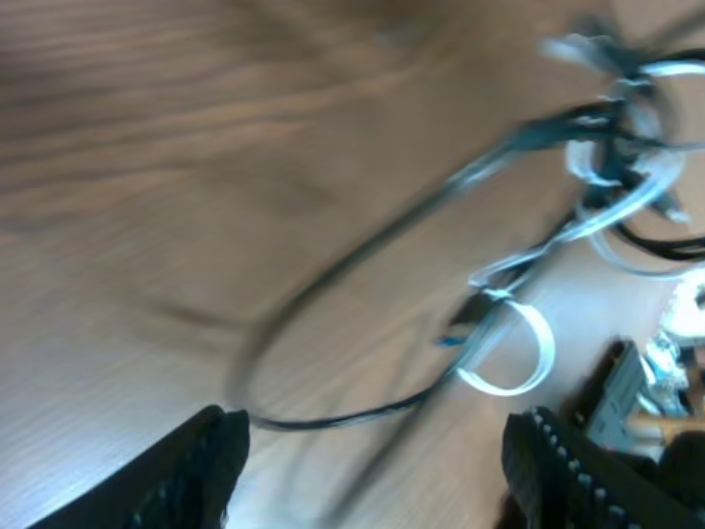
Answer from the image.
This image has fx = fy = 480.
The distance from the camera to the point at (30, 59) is 25.7 cm.
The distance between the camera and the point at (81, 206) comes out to 26.2 cm.
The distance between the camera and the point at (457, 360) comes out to 41.6 cm.
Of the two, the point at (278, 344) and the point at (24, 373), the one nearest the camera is the point at (24, 373).
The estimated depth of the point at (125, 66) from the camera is 28.4 cm.
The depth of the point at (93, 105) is 27.2 cm.
